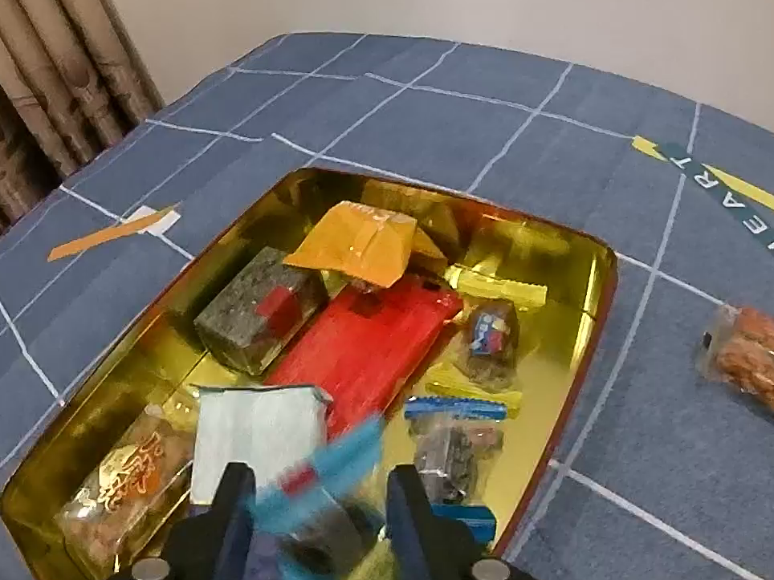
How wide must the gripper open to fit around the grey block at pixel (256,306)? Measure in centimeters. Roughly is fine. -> 6 centimeters.
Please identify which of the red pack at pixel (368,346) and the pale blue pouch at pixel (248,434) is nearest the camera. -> The pale blue pouch.
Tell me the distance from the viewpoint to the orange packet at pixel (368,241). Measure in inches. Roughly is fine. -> 9 inches.
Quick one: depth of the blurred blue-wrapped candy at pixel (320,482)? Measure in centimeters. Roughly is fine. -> 12 centimeters.
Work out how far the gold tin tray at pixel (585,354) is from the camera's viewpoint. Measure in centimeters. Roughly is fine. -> 15 centimeters.
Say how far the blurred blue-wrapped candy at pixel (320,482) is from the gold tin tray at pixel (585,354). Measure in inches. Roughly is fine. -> 4 inches.
